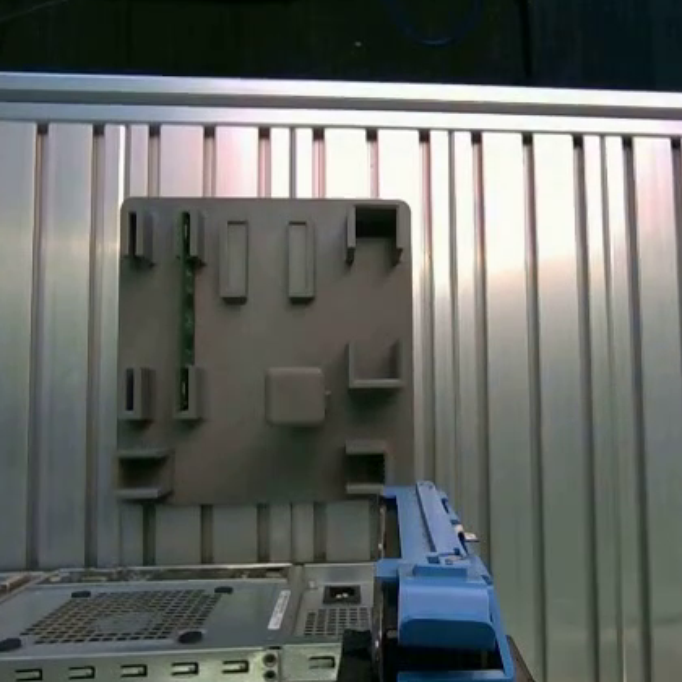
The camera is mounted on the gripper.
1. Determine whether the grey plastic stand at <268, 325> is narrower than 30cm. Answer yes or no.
yes
